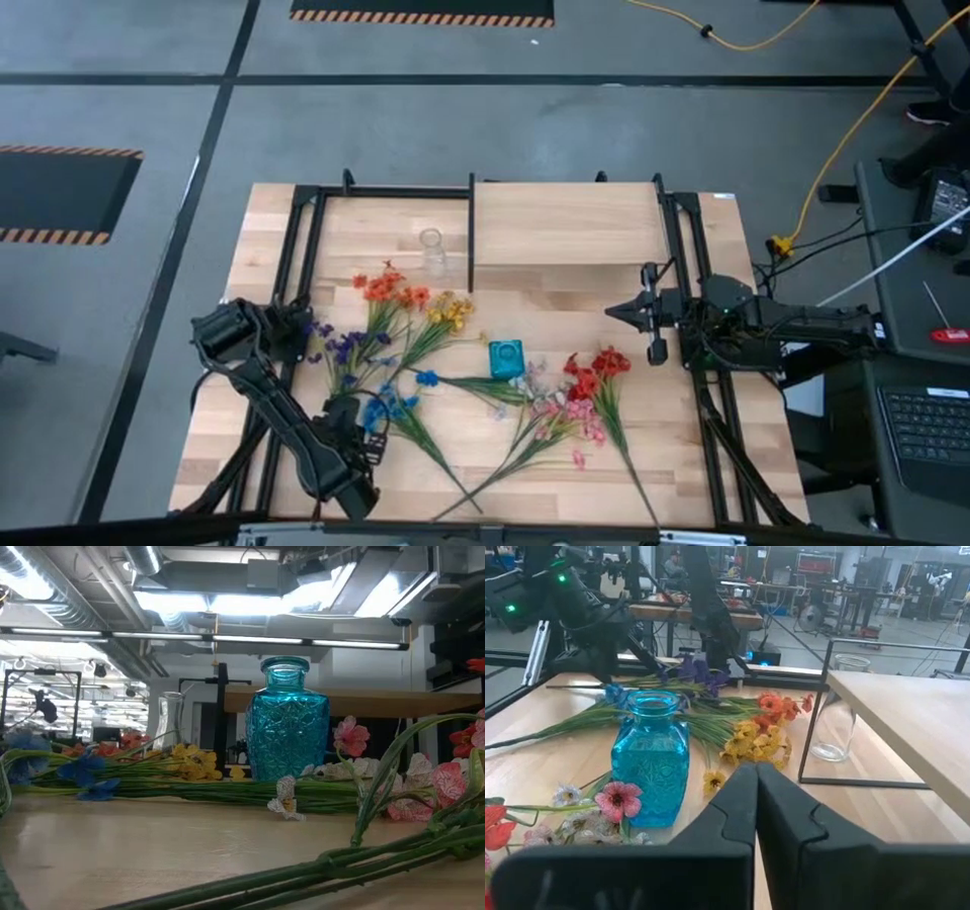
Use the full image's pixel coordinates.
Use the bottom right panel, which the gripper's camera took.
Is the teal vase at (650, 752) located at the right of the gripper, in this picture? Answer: nope
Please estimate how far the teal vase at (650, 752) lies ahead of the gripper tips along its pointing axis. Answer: Around 6 inches forward.
